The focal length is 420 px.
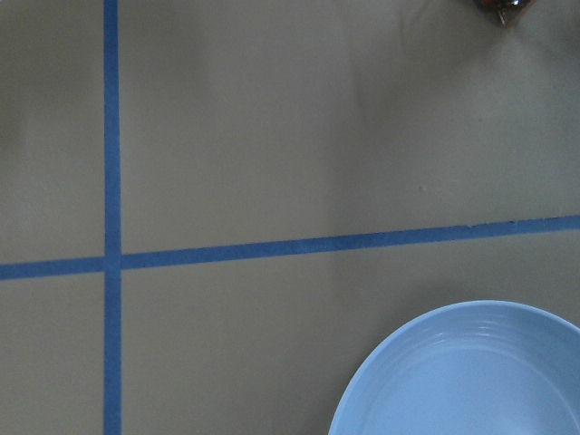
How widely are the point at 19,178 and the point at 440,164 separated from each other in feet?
0.915

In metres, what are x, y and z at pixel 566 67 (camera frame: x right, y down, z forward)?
(0.209, -0.115, 0.317)

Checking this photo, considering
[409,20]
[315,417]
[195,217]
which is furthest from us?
[409,20]

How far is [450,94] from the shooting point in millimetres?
306

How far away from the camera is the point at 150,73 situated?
0.291m

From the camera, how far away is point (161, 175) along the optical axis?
10.87 inches

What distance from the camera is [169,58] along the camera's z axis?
0.295 meters

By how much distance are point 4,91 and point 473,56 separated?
33.1 centimetres

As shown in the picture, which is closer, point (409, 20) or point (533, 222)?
point (533, 222)

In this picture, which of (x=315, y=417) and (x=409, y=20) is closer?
(x=315, y=417)

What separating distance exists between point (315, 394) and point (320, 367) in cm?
1.6

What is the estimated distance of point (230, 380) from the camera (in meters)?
0.252

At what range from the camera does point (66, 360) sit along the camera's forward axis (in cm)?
24.7

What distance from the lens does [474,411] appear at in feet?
0.839

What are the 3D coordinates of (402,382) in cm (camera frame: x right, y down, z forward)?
(6.8, 9.9, 25.5)

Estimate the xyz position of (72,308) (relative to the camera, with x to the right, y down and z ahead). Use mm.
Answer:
(-131, 53, 254)

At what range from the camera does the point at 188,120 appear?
286 millimetres

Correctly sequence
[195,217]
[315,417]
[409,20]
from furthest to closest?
[409,20], [195,217], [315,417]

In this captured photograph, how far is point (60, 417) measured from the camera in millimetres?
240

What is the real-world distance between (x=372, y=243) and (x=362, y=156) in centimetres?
6.1

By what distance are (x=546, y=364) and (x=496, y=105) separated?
0.179 metres

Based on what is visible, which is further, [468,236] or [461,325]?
[468,236]

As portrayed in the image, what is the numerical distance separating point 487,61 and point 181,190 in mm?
243
